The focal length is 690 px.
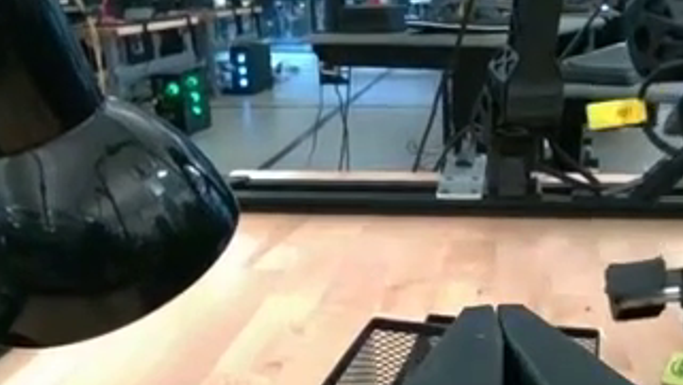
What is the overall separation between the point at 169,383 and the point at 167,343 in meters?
0.056

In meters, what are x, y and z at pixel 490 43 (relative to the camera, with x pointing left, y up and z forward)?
(-0.260, 0.258, 1.178)

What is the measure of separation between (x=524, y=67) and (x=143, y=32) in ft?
14.260

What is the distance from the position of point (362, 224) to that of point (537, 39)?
0.260m

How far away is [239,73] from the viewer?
5.159m

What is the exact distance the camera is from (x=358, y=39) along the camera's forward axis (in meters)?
1.350

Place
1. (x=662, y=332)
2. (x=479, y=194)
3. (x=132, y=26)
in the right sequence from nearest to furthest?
(x=662, y=332) → (x=479, y=194) → (x=132, y=26)

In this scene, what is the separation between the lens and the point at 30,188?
0.967 ft

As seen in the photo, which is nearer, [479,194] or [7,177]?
[7,177]

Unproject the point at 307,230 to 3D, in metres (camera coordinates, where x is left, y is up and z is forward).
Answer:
(0.033, -0.040, 0.728)

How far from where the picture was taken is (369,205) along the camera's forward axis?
76.9 centimetres

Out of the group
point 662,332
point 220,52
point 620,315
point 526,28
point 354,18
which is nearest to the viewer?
point 620,315

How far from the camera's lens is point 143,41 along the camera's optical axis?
469.4 centimetres

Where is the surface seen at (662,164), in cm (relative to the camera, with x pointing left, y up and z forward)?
(-33.4, 2.9, 68.1)

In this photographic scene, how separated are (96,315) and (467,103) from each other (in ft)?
3.265

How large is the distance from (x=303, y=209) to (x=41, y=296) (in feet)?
1.632

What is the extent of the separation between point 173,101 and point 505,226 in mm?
4334

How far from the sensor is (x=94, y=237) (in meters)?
0.298

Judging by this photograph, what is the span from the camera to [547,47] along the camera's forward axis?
67.6 centimetres

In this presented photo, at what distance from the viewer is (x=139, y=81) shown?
4.670m

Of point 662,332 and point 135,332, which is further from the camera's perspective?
point 135,332

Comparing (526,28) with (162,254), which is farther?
(526,28)

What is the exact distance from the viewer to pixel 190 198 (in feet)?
1.043
